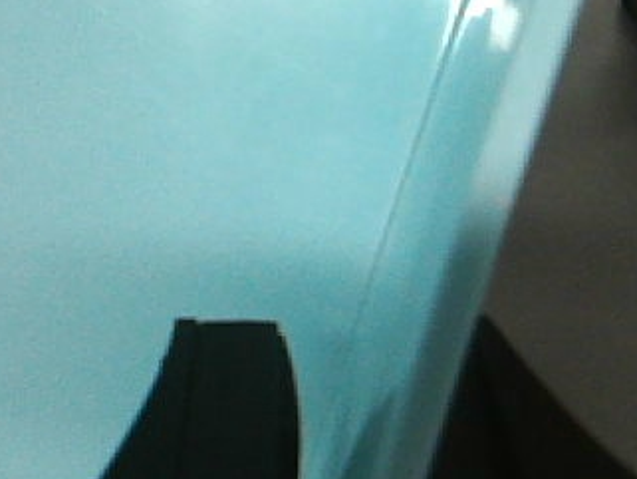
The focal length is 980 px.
1. Is pixel column 64, row 38 at less than 0.093 metres from the camera?
No
2. Pixel column 624, row 398 — depth? I need it in m. Tell me briefly.
It's roughly 1.17 metres from the lens.
3. which is nearer, pixel column 175, row 360 or pixel column 262, row 275
Tell me briefly.
Pixel column 175, row 360 is nearer the lens.
